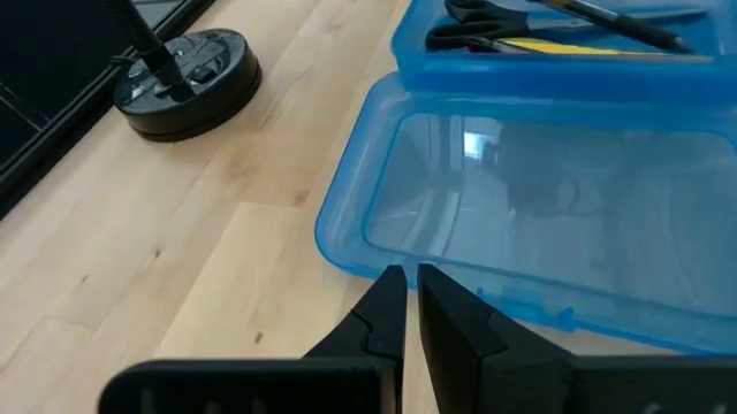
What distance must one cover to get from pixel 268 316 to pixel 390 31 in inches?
10.94

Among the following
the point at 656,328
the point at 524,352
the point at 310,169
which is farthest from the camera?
the point at 310,169

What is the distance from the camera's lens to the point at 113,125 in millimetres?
351

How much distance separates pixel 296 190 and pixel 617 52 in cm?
23.7

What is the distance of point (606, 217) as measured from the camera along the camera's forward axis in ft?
0.627

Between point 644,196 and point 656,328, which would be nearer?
point 656,328

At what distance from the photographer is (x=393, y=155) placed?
0.241m

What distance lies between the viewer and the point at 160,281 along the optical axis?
230 millimetres

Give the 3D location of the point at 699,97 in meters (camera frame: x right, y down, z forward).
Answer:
(0.173, -0.060, 0.194)

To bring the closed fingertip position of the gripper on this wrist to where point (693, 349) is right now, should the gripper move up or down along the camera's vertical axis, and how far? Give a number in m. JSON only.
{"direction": "down", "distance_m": 0.036}

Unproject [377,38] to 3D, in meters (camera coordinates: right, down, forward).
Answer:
(0.005, -0.160, 0.343)

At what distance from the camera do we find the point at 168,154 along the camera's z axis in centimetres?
30.5

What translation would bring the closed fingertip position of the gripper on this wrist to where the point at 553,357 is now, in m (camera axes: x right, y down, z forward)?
(0.017, 0.003, -0.054)

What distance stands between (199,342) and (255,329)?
3.2 centimetres

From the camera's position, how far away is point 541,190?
0.684ft

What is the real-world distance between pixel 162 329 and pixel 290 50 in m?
0.277

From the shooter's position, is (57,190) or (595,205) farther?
(57,190)

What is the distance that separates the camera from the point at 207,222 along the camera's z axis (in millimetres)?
251

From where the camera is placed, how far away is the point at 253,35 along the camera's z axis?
0.400 m

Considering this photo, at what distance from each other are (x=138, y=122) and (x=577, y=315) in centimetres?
34.0

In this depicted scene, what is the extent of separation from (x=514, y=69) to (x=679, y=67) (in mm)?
82

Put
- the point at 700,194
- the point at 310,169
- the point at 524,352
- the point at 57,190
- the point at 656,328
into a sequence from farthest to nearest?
1. the point at 57,190
2. the point at 310,169
3. the point at 700,194
4. the point at 656,328
5. the point at 524,352

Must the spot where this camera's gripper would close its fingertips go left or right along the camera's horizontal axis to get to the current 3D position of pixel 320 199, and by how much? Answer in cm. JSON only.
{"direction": "left", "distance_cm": 4.3}

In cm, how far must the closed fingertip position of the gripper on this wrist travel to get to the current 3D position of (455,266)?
9.0

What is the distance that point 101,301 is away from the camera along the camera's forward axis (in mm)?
229

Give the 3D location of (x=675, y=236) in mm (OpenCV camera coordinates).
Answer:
(147, 12, 178)

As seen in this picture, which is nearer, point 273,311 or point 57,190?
point 273,311
